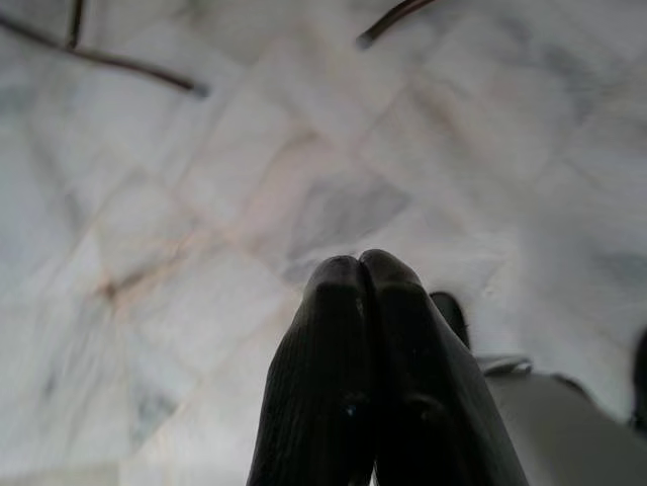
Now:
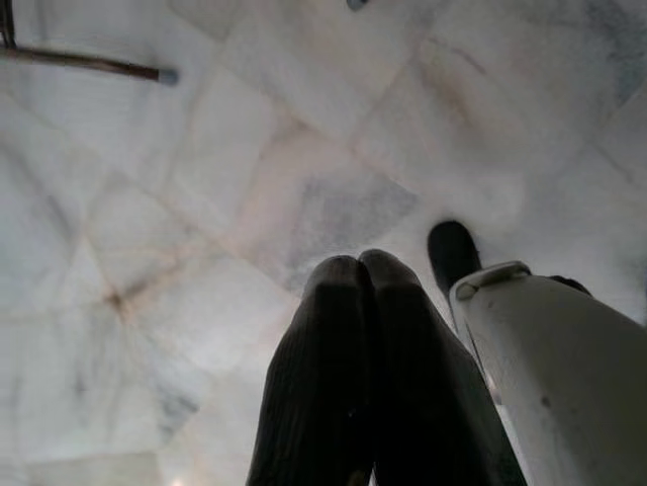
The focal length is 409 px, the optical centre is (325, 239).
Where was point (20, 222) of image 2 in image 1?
[31, 214]
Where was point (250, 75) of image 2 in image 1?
[270, 93]
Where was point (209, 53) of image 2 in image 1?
[237, 75]
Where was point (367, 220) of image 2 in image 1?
[365, 216]
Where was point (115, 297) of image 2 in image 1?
[110, 287]
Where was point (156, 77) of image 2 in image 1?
[189, 89]
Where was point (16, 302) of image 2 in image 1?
[5, 292]
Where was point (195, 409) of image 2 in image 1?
[172, 411]
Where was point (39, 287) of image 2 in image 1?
[34, 277]
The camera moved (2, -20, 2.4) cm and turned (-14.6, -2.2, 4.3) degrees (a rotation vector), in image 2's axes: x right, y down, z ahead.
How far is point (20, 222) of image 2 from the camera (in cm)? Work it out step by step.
In image 1: (31, 214)
Lens distortion: small
Corrected for the turn = (31, 214) rotated by (14.6, 2.2, -4.3) degrees = (38, 130)
Disparity in y = 130 - 222 = -92 px
Pixels from centre = 130 - 239 = -109 px
Depth = (focal length * move down - pixels from centre * move ahead) / disparity = (409 * (-20) - (-109) * 2.4) / (-92) = (-8180 - (-261.6)) / (-92) = -7918.4 / (-92) = 86.1 cm
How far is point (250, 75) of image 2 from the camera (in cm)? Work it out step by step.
In image 1: (270, 93)
Lens distortion: small
Corrected for the turn = (270, 93) rotated by (14.6, 2.2, -4.3) degrees = (263, -33)
Disparity in y = -33 - 75 = -108 px
Pixels from centre = -33 - 239 = -272 px
Depth = (focal length * move down - pixels from centre * move ahead) / disparity = (409 * (-20) - (-272) * 2.4) / (-108) = (-8180 - (-652.8)) / (-108) = -7527.2 / (-108) = 69.7 cm
